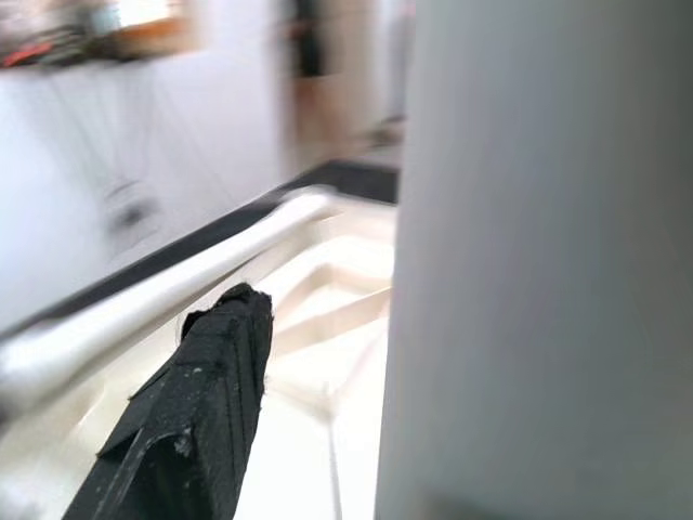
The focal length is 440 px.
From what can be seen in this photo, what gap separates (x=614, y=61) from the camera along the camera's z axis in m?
0.061

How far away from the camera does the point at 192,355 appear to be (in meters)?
0.074

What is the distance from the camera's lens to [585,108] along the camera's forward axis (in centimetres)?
6.5

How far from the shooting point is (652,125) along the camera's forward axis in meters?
0.063

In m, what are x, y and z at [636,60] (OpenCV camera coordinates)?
(0.040, -0.027, 0.059)

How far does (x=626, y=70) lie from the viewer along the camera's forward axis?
0.198 ft

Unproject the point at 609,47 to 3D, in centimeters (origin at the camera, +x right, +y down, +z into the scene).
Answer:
(3.8, -3.0, 6.2)

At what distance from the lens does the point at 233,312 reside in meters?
0.089

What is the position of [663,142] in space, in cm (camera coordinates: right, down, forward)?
(4.7, -1.7, 6.4)

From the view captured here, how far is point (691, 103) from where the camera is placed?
61 millimetres

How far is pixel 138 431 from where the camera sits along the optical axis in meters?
0.063

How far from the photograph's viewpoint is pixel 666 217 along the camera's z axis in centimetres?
7.0
